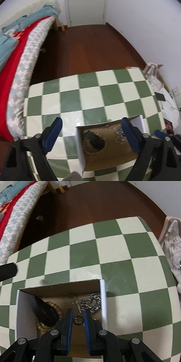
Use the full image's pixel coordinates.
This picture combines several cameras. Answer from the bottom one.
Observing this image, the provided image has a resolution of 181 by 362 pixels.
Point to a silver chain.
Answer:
(89, 301)

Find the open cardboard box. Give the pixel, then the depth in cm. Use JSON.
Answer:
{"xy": [60, 288], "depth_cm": 19.1}

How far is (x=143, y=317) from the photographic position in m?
0.183

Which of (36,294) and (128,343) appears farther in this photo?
(36,294)

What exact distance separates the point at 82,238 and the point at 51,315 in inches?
8.63

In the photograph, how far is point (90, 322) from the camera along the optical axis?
8.4cm

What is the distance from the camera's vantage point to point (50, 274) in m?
0.270

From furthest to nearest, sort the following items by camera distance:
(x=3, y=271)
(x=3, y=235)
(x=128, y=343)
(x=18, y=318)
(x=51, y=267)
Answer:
(x=3, y=235) > (x=51, y=267) > (x=18, y=318) > (x=3, y=271) > (x=128, y=343)

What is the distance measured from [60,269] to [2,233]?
54.9 centimetres

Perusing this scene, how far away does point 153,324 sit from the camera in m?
0.171

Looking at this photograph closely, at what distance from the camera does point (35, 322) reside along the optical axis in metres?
0.216

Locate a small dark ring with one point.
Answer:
[78, 320]

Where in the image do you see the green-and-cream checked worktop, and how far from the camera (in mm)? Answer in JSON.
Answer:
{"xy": [113, 250], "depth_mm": 258}

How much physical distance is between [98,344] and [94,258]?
0.706 feet

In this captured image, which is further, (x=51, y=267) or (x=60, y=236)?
(x=60, y=236)

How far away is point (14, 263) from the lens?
111mm

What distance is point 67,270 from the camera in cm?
26.4

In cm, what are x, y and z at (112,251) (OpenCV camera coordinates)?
(5.5, -4.9, 25.7)

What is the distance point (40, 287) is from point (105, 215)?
1013mm

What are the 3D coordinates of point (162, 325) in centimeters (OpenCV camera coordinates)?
(15.4, 10.3, 16.5)

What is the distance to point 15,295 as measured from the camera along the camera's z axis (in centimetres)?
27.4
